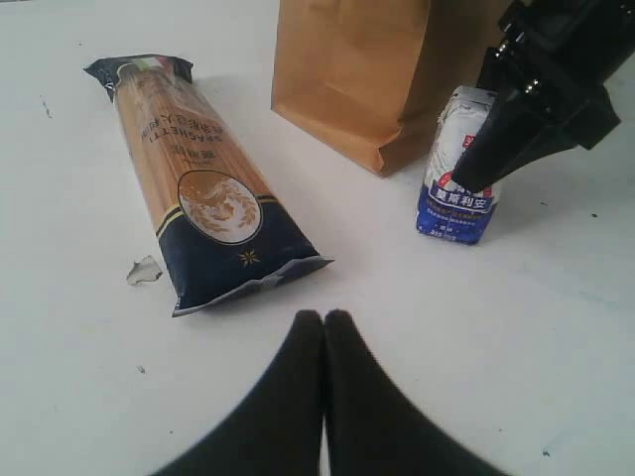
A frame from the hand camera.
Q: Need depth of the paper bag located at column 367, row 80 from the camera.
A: 37.8 centimeters.
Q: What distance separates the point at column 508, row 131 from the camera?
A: 27.7 centimeters.
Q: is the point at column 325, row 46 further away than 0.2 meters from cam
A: Yes.
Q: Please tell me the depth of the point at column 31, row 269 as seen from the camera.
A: 29.5 centimeters.
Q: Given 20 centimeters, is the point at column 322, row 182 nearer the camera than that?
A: No.
